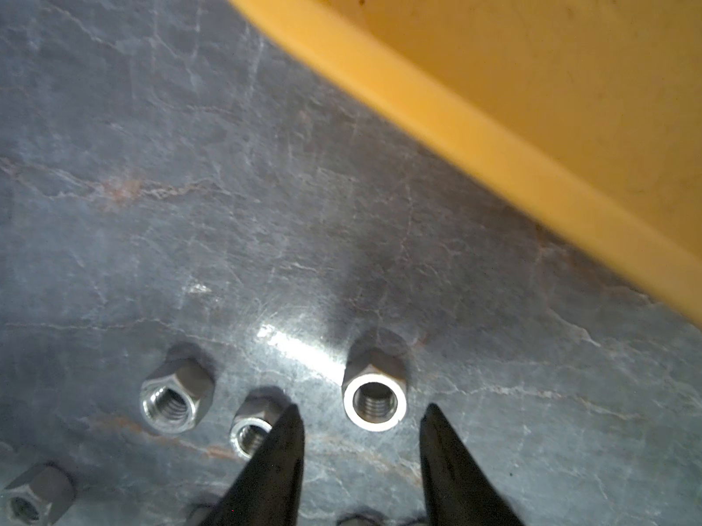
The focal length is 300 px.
**Someone facing the camera is told to glance toward the nut seen at <177, 391>. With 12 o'clock straight ahead, should they glance nearer 3 o'clock or 9 o'clock?**
3 o'clock

**With x increasing rightward, is the step dx from the nut seen at <177, 391> to the image centre positive?**
yes

